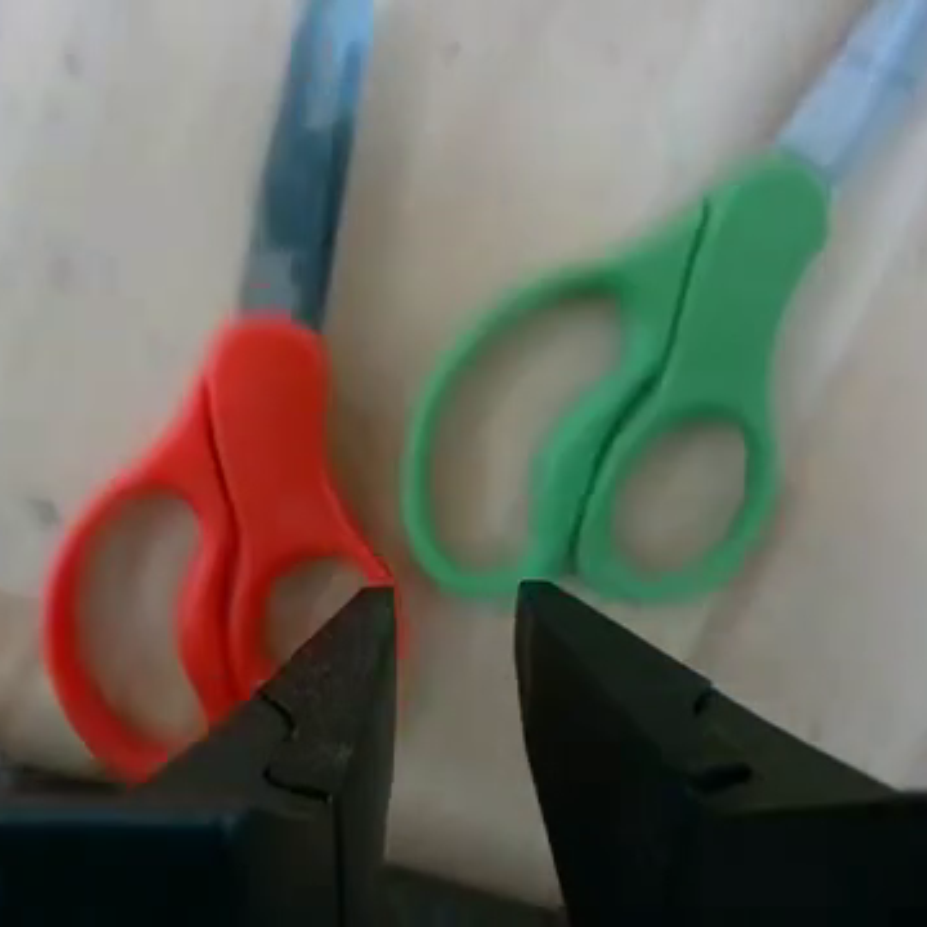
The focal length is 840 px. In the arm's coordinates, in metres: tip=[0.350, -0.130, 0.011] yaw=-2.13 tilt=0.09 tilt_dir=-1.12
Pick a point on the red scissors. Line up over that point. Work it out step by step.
Red scissors: at (238, 459)
Spot straight below the gripper: (441, 564)
Error right in the image ≈ -0.030 m
Error up in the image ≈ 0.018 m
Image right, in the arm's axes = (cos(yaw), sin(yaw)) = (cos(-2.13), sin(-2.13)) = (-0.531, -0.848)
Image up, in the arm's axes = (-sin(yaw), cos(yaw)) = (0.848, -0.531)
Move = error right · image right + error up · image up = -0.030 · (-0.531, -0.848) + 0.018 · (0.848, -0.531) = (0.031, 0.016) m
Target = tip + move = (0.350, -0.130) + (0.031, 0.016) = (0.381, -0.114) m
Distance to move = √(0.031² + 0.016²) = 0.035 m
Lined up before moving (within 0.02 m)? 0.035 ≥ 0.02, so no
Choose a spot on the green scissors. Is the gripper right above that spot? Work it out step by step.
Green scissors: at (701, 279)
Spot straight below the gripper: (441, 564)
Error right in the image ≈ 0.036 m
Error up in the image ≈ 0.043 m
Image right, in the arm's axes = (cos(yaw), sin(yaw)) = (cos(-2.13), sin(-2.13)) = (-0.531, -0.848)
Image up, in the arm's axes = (-sin(yaw), cos(yaw)) = (0.848, -0.531)
Move = error right · image right + error up · image up = 0.036 · (-0.531, -0.848) + 0.043 · (0.848, -0.531) = (0.017, -0.053) m
Target = tip + move = (0.350, -0.130) + (0.017, -0.053) = (0.367, -0.183) m
Distance to move = √(0.017² + (-0.053)²) = 0.056 m
Lined up (within 0.02 m)? 0.056 ≥ 0.02, so no
